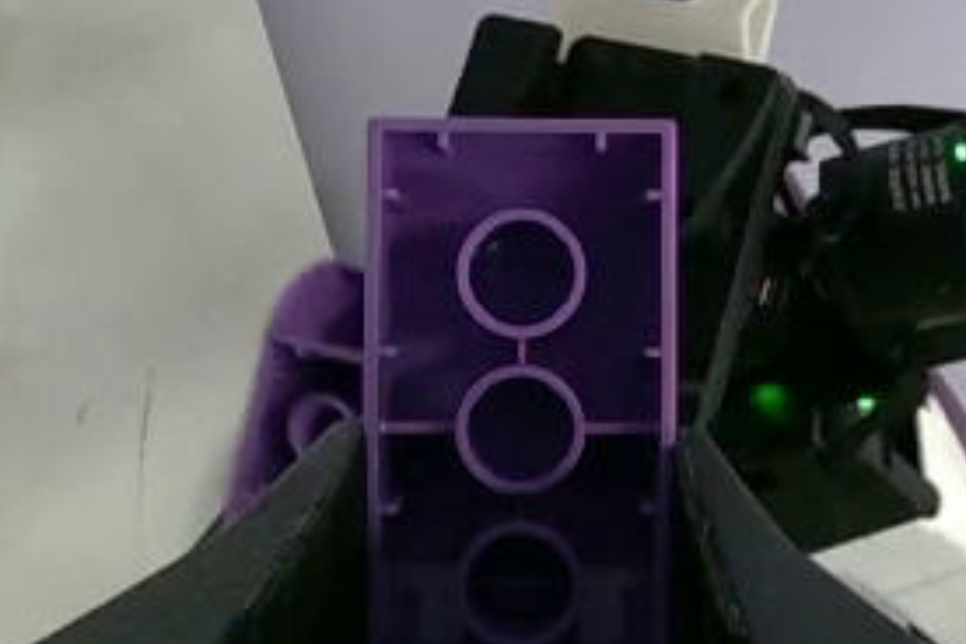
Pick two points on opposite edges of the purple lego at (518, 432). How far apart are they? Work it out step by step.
Actual span ≈ 3.0 cm
Endpoints: (369, 432), (673, 432)
Span in pixels = 673 - 369 = 304 px
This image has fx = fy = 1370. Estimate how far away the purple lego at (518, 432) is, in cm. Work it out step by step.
Depth = focal length · actual span / span in pixels = 1370 · 3.0 / 304 = 13.5 cm
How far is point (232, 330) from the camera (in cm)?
70.7
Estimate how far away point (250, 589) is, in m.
0.096
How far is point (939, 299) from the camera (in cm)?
37.5
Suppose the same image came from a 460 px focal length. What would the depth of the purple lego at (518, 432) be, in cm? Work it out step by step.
Depth = focal length · actual span / span in pixels = 460 · 3.0 / 304 = 4.5 cm
